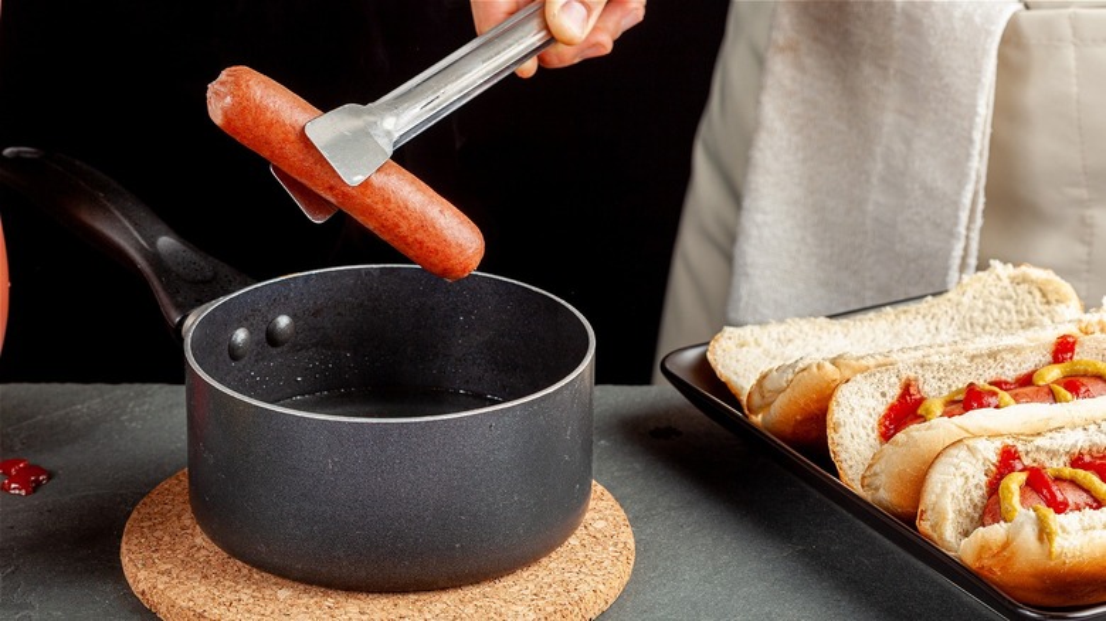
- With the gripper opened to 4 centimeters, will the hot dog sausage at (363,202) fit between the fingers?
- yes
- I'd like the real length of the hot dog sausage at (363,202), please.
- About 11.3 centimeters, I think.
- How far is the white bread bun at (862,342) from me, looking through this camera?
- Approximately 90.6 centimeters.
- What distance separates the hot dog sausage at (363,202) from the white bread bun at (862,342)?
- Roughly 31.3 centimeters in a straight line.
- Need to know how long the white bread bun at (862,342) is before moving on.
- Probably 16.4 centimeters.
- Give me the range from the camera to the hot dog sausage at (363,202).
- Around 68.2 centimeters.
